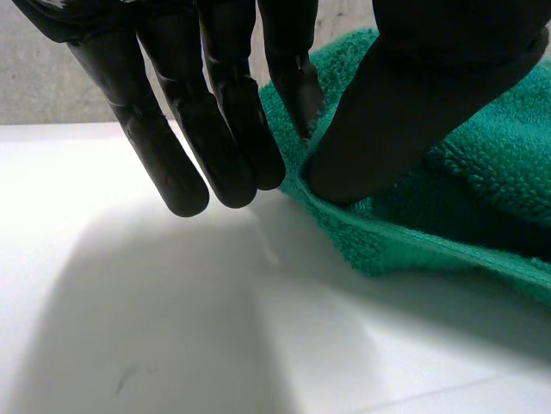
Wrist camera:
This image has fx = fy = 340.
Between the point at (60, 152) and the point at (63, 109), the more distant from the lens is the point at (63, 109).
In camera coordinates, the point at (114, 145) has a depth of 14.2 in.
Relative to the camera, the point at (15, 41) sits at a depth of 18.5 in.
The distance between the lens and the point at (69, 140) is 15.2 in.
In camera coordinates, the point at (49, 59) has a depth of 19.1 in.
